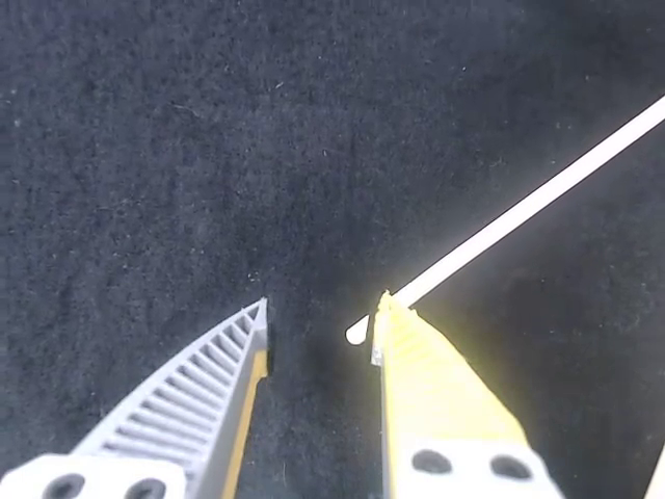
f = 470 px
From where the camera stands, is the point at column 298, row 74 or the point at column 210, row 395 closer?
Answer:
the point at column 210, row 395
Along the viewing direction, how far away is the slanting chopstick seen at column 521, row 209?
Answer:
0.152 meters
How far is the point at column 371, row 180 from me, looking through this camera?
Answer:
0.151 meters
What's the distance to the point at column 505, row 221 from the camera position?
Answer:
0.151 meters
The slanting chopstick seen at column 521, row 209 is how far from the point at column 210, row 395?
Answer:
0.112 meters
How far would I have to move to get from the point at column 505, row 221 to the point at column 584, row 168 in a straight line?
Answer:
0.031 meters
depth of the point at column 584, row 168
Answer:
0.153 meters
